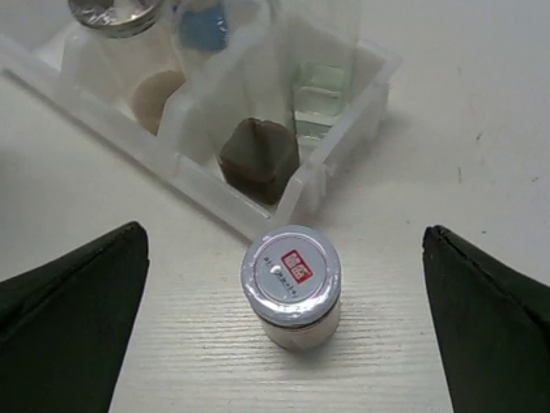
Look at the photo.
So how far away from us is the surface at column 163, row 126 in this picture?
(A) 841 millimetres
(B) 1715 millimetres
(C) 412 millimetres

C

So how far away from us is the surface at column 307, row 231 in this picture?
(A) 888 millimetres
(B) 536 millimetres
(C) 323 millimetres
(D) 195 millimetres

C

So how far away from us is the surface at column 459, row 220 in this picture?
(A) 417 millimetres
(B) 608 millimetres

A

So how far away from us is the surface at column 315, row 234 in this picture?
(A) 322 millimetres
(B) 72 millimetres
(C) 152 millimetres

A

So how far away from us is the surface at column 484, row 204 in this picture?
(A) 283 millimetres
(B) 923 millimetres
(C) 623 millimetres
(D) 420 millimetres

D

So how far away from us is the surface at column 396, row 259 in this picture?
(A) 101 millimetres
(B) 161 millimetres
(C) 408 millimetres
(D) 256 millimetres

C

